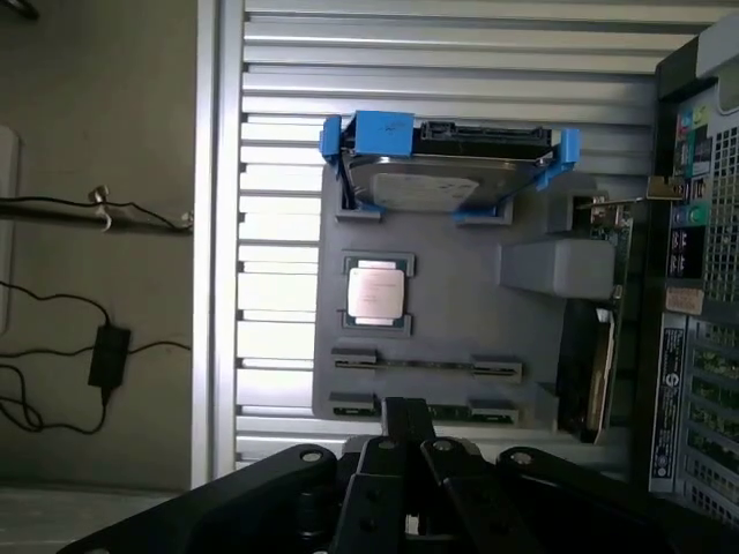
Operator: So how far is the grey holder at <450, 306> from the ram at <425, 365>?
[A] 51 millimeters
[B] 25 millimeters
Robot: A
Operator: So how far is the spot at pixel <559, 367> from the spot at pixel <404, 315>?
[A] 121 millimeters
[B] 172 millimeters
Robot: A
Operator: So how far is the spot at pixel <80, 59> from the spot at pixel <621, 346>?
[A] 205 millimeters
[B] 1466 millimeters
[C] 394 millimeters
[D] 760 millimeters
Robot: B
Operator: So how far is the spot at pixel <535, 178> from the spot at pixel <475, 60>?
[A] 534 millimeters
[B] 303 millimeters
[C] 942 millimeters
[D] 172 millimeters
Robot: D
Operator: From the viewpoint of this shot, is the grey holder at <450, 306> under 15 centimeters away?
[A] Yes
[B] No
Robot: B
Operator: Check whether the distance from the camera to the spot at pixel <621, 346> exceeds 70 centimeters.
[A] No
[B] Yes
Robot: A
